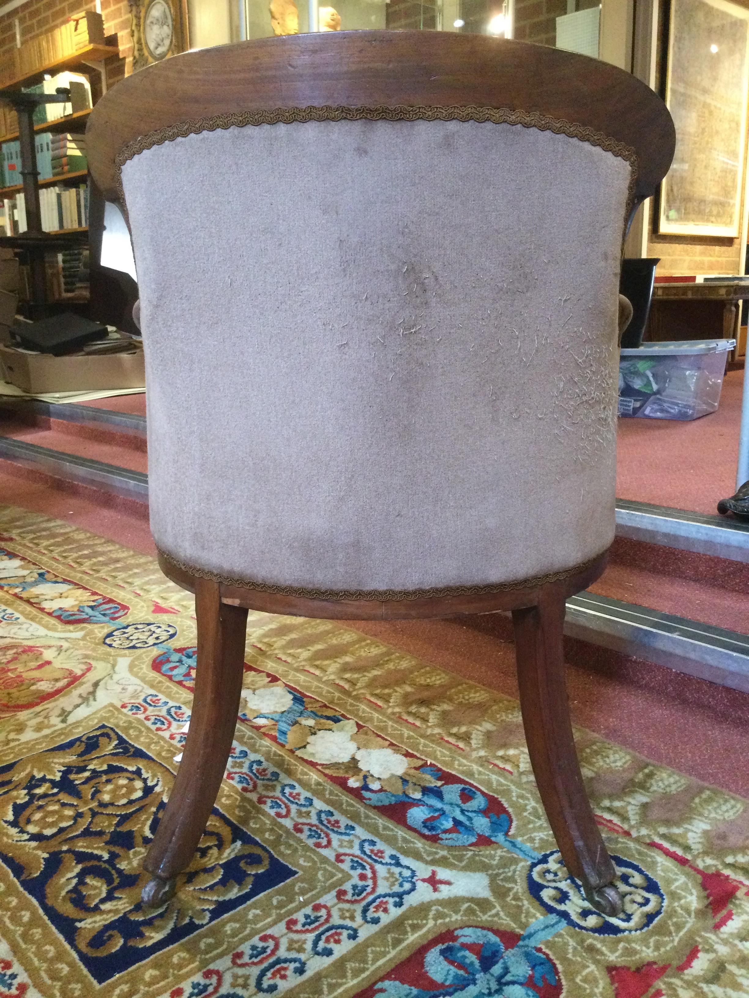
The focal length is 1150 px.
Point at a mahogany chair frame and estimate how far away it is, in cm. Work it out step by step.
Position in the image: (531, 600)
Edge pixels: (375, 31), (603, 911)
Size in the image = √((603 - 375)² + (911 - 31)²) = 909 px
True size ≈ 95.4 cm
Depth = focal length · true size / size in the image = 1150 · 95.4 / 909 = 120.7 cm
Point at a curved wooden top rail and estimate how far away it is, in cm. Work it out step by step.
Position in the image: (381, 87)
Edge pixels: (114, 87), (665, 107)
Size in the image = √((665 - 114)² + (107 - 87)²) = 551 px
True size ≈ 53.2 cm
Depth = focal length · true size / size in the image = 1150 · 53.2 / 551 = 111.0 cm
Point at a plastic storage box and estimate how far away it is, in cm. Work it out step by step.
Position in the image: (673, 378)
Edge pixels: (619, 393), (725, 364)
Size in the image = √((725 - 619)² + (393 - 364)²) = 110 px
True size ≈ 34.1 cm
Depth = focal length · true size / size in the image = 1150 · 34.1 / 110 = 356.5 cm
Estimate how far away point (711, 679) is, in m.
1.788
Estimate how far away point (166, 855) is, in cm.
137.0
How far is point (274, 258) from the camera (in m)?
1.134
